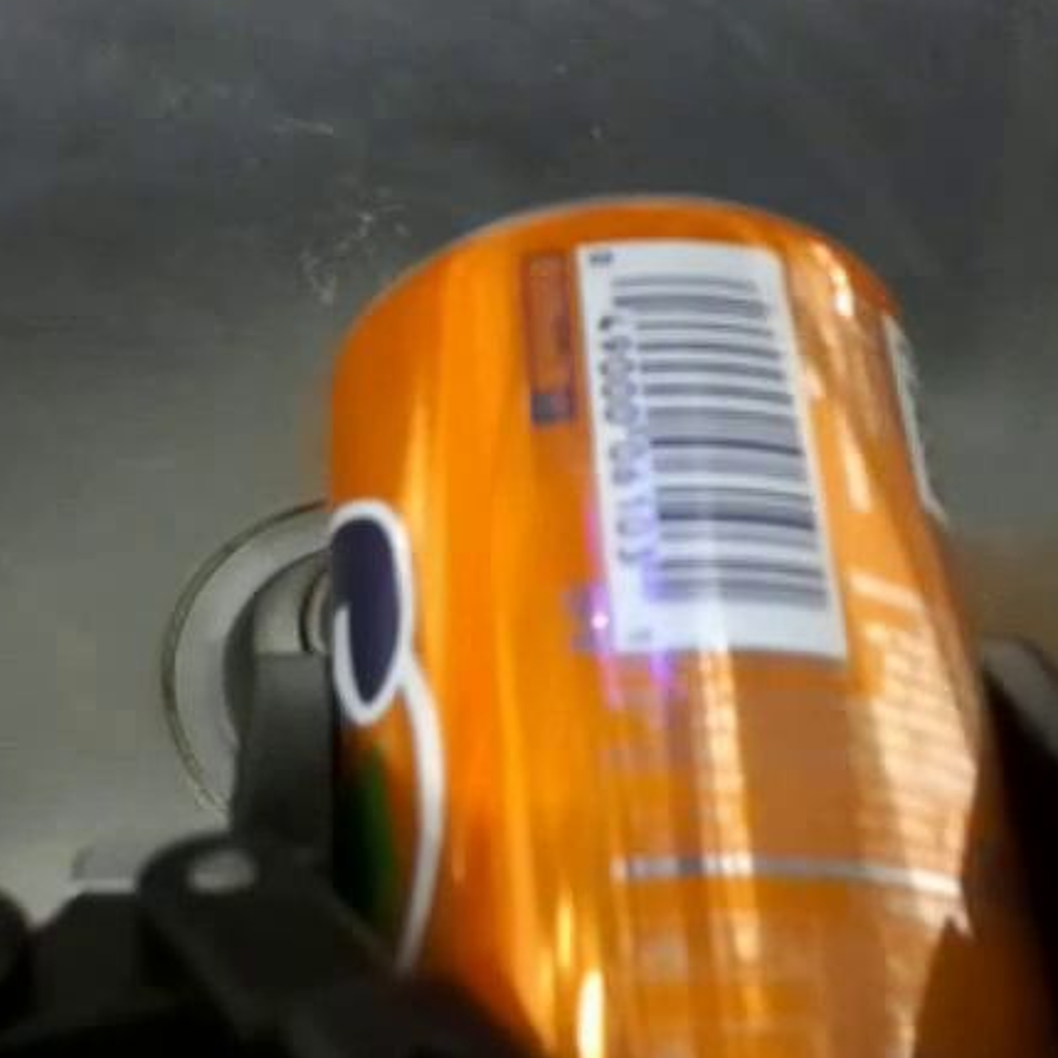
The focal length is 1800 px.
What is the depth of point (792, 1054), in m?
0.12
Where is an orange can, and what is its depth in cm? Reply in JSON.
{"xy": [672, 815], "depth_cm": 13.0}
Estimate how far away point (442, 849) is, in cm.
13.8
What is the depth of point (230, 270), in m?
0.39
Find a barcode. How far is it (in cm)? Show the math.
Location: (716, 519)
Opposite edges: (595, 462), (812, 444)
Size in the image = sqrt((812 - 595)^2 + (462 - 444)^2) = 218 px
Real size ≈ 1.8 cm
Depth = focal length * real size / size in the image = 1800 * 1.8 / 218 = 14.9 cm
